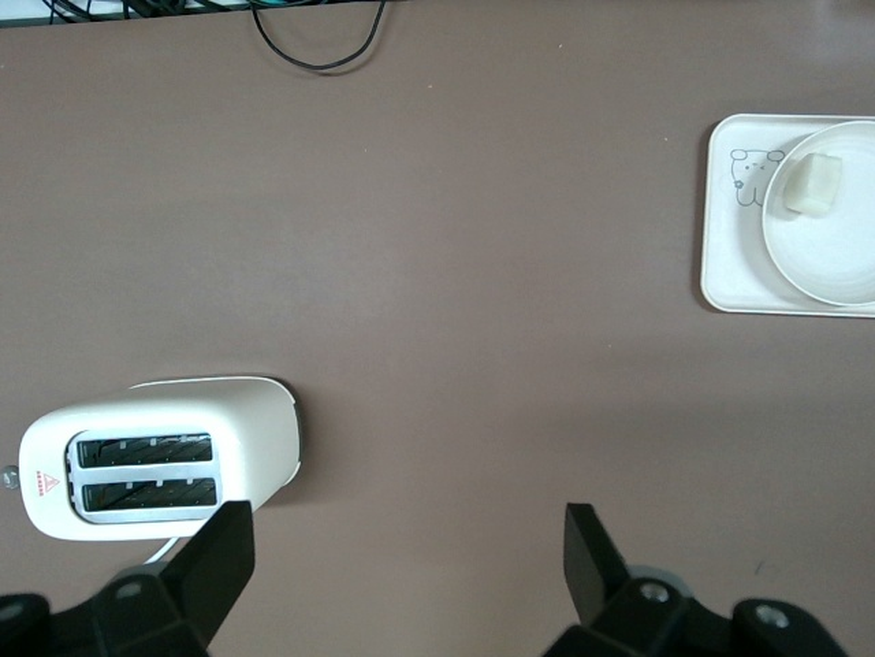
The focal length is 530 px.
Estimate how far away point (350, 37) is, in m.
0.610
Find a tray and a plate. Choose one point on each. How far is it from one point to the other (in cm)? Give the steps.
Tray: pixel (743, 281), depth ≈ 60.1 cm
Plate: pixel (825, 253), depth ≈ 59.5 cm
Difference in the image plane ≈ 9.5 cm
Depth difference = 60.1 - 59.5 = 0.6 cm
Total distance = √(difference in the image plane² + depth difference²) = √(9.5² + 0.6²) = 9.5 cm
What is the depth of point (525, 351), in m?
0.618
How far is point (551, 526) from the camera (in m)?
0.625
